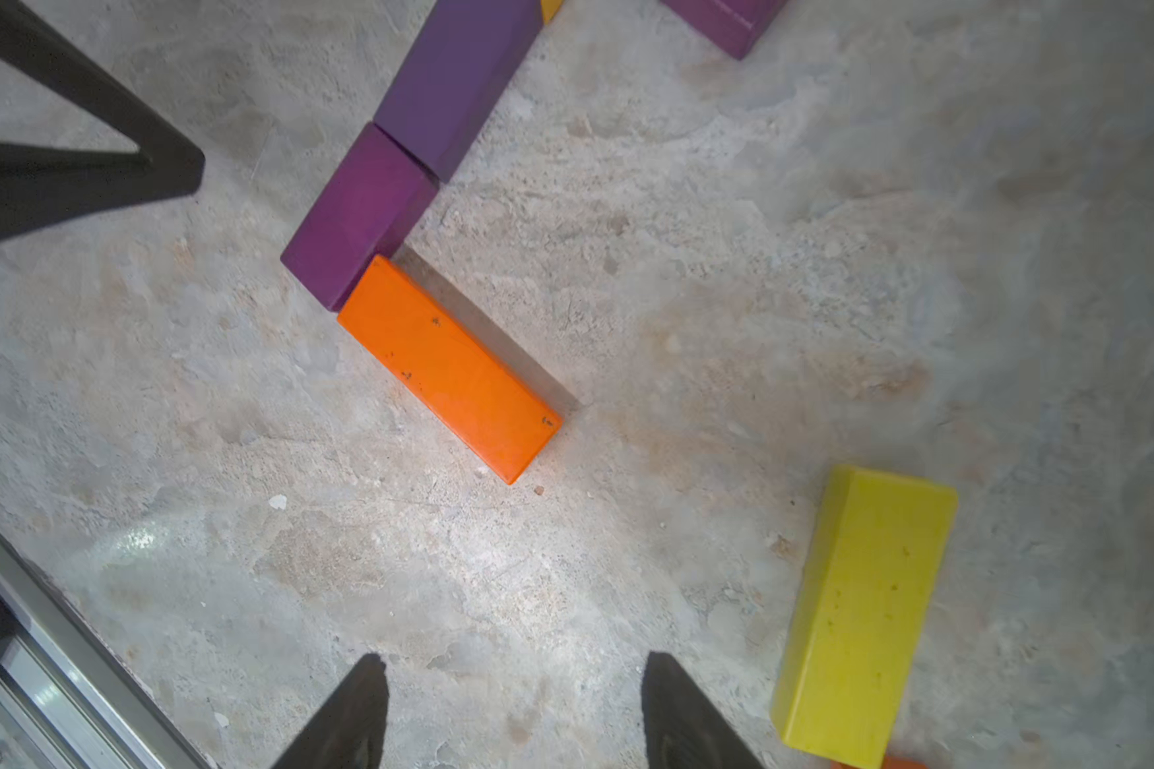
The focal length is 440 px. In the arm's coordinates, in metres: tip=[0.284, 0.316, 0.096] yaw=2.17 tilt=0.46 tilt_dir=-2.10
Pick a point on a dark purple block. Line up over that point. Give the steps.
Dark purple block: at (474, 42)
Spot straight below the gripper: (559, 548)
Gap right in the picture ~ -0.029 m
Gap up in the picture ~ 0.168 m
Picture right, in the arm's axes = (cos(yaw), sin(yaw)) = (cos(2.17), sin(2.17)) = (-0.564, 0.826)
Picture up, in the arm's axes = (-sin(yaw), cos(yaw)) = (-0.826, -0.564)
Move = gap right * picture right + gap up * picture up = -0.029 * (-0.564, 0.826) + 0.168 * (-0.826, -0.564) = (-0.122, -0.119) m
Goal = tip + move = (0.284, 0.316) + (-0.122, -0.119) = (0.162, 0.197) m
Distance to move = sqrt((-0.122)**2 + (-0.119)**2) = 0.170 m
Already lined up (within 0.02 m)? 0.170 >= 0.02, so no
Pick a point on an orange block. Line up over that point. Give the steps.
Orange block: at (482, 402)
Spot straight below the gripper: (559, 548)
Gap right in the picture ~ -0.028 m
Gap up in the picture ~ 0.053 m
Picture right, in the arm's axes = (cos(yaw), sin(yaw)) = (cos(2.17), sin(2.17)) = (-0.564, 0.826)
Picture up, in the arm's axes = (-sin(yaw), cos(yaw)) = (-0.826, -0.564)
Move = gap right * picture right + gap up * picture up = -0.028 * (-0.564, 0.826) + 0.053 * (-0.826, -0.564) = (-0.028, -0.053) m
Goal = tip + move = (0.284, 0.316) + (-0.028, -0.053) = (0.256, 0.263) m
Distance to move = sqrt((-0.028)**2 + (-0.053)**2) = 0.060 m
Already lined up (within 0.02 m)? 0.060 >= 0.02, so no
